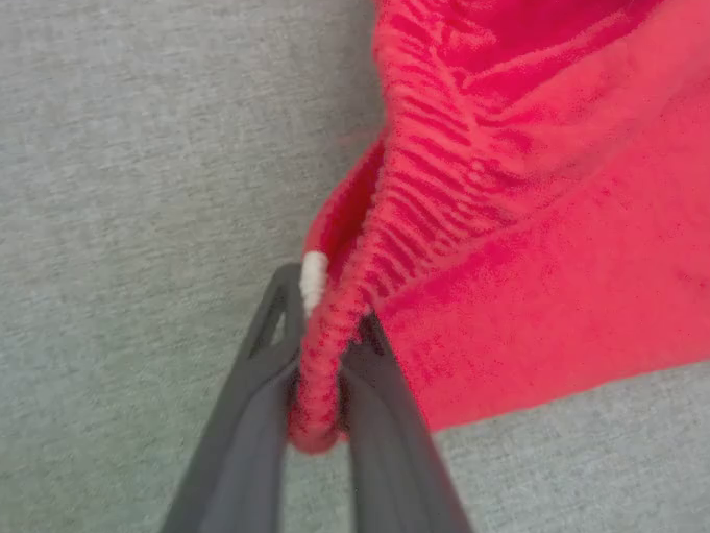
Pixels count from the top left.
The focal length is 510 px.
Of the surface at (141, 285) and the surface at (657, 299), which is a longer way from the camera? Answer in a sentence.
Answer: Of the surface at (141, 285) and the surface at (657, 299), the camera is farther from the surface at (657, 299).
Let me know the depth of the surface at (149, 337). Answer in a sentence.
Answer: The scene depth at the surface at (149, 337) is 4.8 inches.
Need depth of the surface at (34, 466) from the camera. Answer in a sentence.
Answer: The camera is separated from the surface at (34, 466) by 4.4 inches.
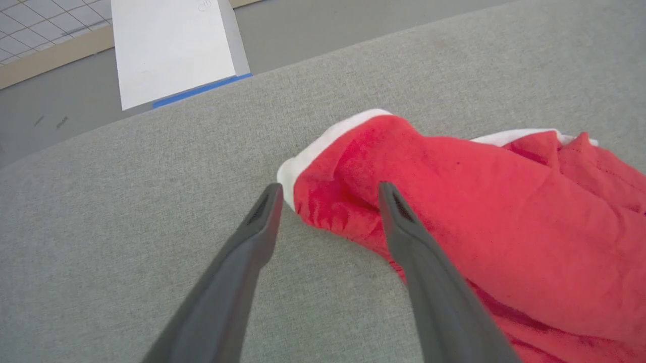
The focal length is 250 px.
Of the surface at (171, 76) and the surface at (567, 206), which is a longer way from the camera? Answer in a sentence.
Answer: Of the surface at (171, 76) and the surface at (567, 206), the camera is farther from the surface at (171, 76).
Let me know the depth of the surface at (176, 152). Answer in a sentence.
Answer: The scene depth at the surface at (176, 152) is 7.6 inches.
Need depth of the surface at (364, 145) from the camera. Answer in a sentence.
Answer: The camera is separated from the surface at (364, 145) by 5.6 inches.
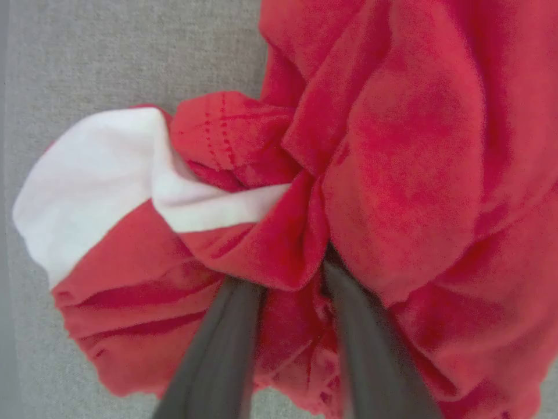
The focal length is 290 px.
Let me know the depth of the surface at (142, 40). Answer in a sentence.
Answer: The scene depth at the surface at (142, 40) is 4.4 inches.
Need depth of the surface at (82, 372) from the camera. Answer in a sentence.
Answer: The camera is separated from the surface at (82, 372) by 6.2 inches.
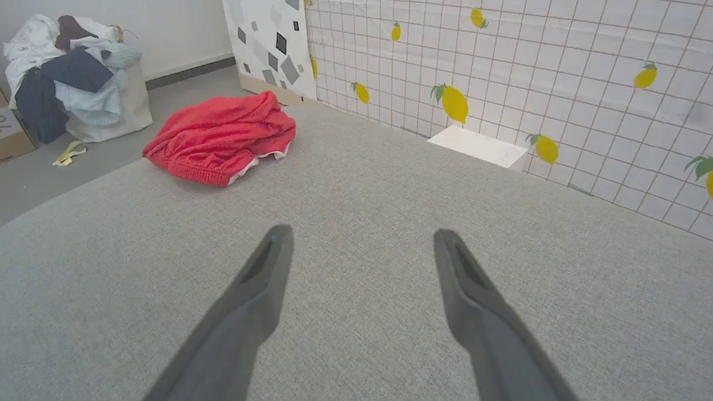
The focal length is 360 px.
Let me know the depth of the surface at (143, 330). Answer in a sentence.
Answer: The scene depth at the surface at (143, 330) is 10.2 inches.
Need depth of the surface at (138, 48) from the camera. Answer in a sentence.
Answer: The camera is separated from the surface at (138, 48) by 66.0 inches.
